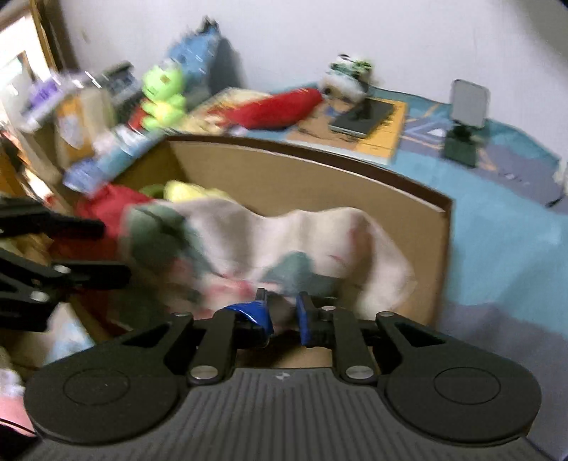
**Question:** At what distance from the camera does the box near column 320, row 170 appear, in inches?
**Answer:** 8.6 in

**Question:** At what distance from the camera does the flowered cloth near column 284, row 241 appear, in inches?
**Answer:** 7.7 in

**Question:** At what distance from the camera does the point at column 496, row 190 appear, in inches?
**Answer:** 11.6 in

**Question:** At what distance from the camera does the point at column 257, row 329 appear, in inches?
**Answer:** 4.0 in

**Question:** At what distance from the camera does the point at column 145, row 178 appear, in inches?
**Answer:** 10.8 in

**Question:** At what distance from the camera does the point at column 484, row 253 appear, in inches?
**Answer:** 9.2 in

